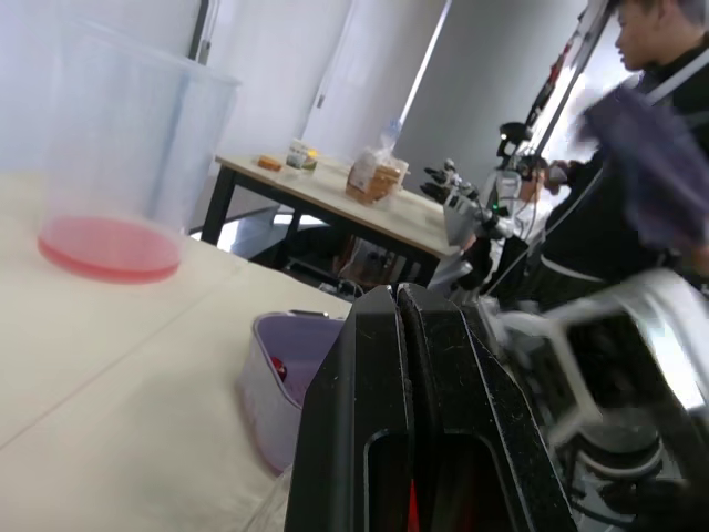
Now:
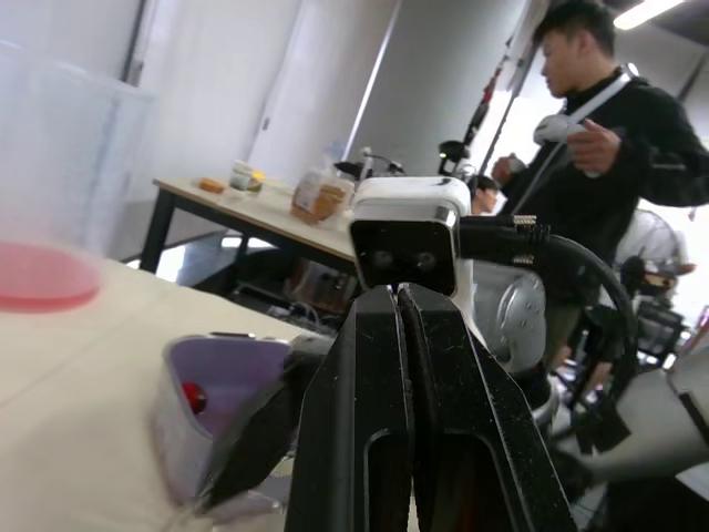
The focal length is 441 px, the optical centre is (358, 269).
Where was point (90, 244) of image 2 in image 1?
[172, 221]
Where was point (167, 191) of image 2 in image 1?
[229, 168]
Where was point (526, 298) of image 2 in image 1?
moved
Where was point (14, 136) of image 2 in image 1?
[115, 119]
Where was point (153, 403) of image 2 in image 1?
[237, 373]
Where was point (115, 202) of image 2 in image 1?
[197, 181]
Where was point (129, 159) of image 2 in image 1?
[211, 140]
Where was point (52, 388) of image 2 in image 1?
[149, 354]
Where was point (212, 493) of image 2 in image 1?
hidden
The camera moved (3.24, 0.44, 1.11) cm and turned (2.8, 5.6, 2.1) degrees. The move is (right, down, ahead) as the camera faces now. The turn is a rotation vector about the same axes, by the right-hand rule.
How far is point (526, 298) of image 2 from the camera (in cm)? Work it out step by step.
Match in image 1: it moved, so can't triangulate
Depth ≈ 29.6 cm
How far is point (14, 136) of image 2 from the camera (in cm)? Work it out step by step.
Match in image 1: (115, 119)
Lens distortion: too large to triangulate
Depth ≈ 41.9 cm
